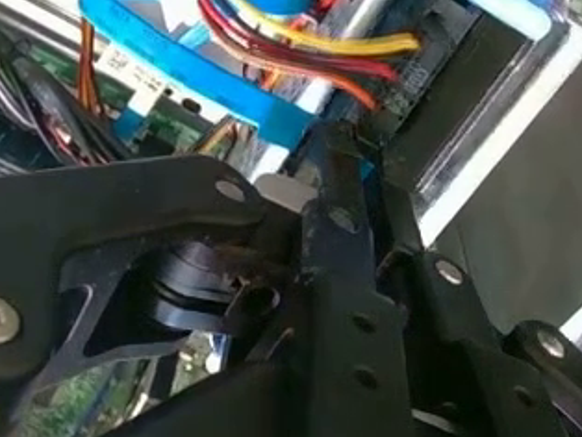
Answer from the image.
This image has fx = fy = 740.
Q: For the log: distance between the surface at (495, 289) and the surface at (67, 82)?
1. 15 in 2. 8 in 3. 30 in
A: 2
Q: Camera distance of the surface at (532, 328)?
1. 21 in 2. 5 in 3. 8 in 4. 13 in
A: 2
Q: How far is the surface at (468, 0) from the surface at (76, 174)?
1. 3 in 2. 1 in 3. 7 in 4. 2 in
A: 1
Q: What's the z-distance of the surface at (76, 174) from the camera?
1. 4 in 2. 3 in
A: 1
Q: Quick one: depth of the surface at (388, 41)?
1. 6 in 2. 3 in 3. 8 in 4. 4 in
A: 1
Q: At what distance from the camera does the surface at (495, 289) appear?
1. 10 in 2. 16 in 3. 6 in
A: 1
